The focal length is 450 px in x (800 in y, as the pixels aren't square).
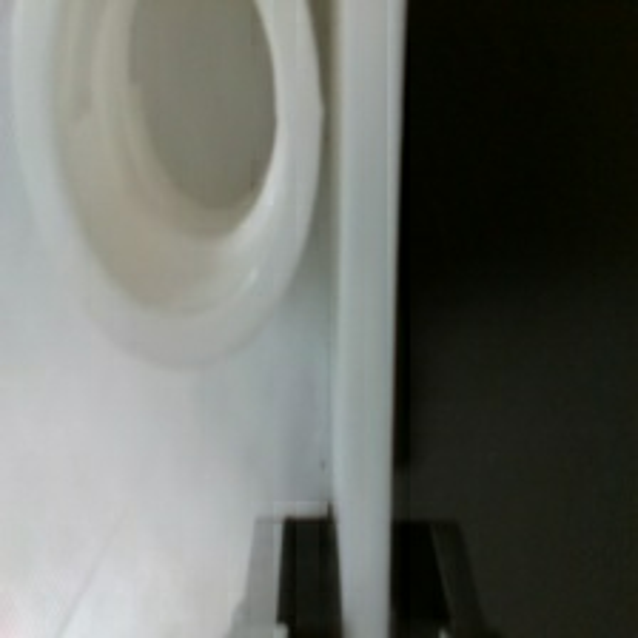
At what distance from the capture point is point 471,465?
0.110 metres
